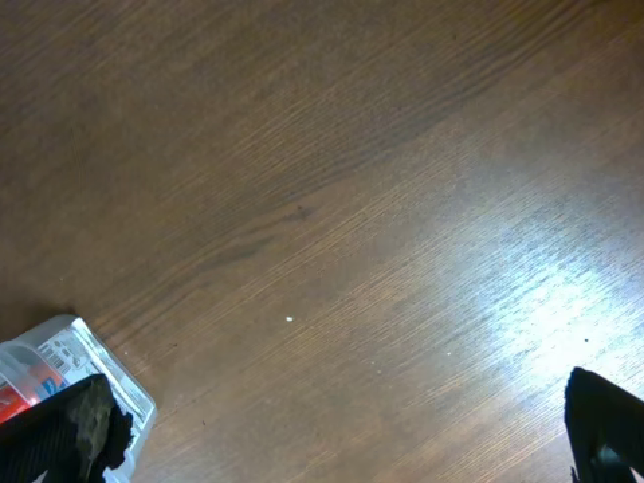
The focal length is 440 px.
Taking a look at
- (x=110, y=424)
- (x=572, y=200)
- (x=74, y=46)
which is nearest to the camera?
(x=110, y=424)

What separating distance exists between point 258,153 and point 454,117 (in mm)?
148

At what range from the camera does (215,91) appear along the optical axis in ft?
1.021

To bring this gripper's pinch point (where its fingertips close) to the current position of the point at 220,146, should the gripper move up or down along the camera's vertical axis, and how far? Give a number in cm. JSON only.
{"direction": "up", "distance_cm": 10.4}

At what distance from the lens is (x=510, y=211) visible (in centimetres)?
34.0

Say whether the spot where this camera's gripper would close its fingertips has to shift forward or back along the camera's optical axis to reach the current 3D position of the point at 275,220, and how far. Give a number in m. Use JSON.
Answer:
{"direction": "forward", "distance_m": 0.236}

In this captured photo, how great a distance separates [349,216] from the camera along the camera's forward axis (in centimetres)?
33.4

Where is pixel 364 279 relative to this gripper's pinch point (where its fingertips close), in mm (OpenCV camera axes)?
(33, -4, 249)

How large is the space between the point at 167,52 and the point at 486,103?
0.234 m

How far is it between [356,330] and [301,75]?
0.200 meters

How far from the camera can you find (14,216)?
1.048ft

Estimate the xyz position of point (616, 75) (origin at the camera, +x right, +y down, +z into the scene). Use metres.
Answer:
(0.223, -0.125, 0.325)

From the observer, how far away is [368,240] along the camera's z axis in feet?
1.110

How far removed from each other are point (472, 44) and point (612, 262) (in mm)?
209

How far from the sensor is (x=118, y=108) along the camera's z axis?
0.309 meters

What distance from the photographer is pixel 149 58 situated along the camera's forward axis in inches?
11.97

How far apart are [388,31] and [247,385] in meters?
0.293

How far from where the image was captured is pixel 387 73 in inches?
12.42

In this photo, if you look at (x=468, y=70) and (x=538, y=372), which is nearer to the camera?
(x=468, y=70)

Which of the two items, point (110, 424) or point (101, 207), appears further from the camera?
point (101, 207)

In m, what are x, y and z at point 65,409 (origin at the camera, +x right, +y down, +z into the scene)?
(-0.044, 0.029, 0.073)

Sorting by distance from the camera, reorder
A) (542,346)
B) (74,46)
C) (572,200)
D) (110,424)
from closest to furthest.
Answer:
(110,424)
(74,46)
(572,200)
(542,346)

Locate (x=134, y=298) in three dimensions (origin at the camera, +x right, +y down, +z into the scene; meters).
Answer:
(-0.145, 0.044, 0.337)

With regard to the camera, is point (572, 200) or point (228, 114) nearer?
point (228, 114)

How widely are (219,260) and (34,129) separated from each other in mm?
161

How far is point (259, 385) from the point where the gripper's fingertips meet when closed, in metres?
0.279

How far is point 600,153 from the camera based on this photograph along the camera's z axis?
33.6 centimetres
